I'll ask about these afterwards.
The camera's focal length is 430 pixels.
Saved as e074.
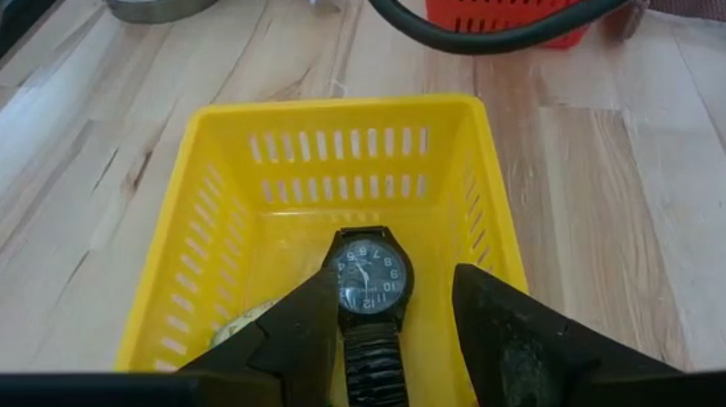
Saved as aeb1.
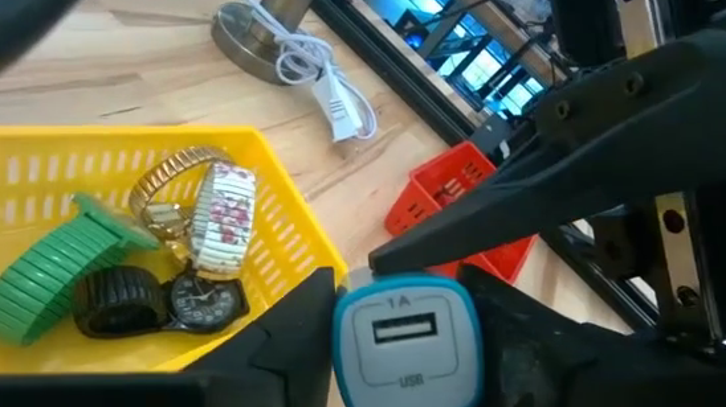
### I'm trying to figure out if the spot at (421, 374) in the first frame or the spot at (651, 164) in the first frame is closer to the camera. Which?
spot at (421, 374) in the first frame

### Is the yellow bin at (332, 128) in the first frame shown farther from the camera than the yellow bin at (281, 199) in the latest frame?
no

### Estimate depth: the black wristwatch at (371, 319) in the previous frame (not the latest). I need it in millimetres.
158

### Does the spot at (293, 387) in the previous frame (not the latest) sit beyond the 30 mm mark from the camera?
yes

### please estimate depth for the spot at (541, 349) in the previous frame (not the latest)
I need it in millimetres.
65

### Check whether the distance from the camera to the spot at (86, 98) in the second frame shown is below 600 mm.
yes

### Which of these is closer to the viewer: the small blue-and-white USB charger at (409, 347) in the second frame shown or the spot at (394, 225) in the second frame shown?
small blue-and-white USB charger at (409, 347) in the second frame shown

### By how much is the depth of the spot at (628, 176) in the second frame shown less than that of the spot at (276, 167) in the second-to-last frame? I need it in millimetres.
95

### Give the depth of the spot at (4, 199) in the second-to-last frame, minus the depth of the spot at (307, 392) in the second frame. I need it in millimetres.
156

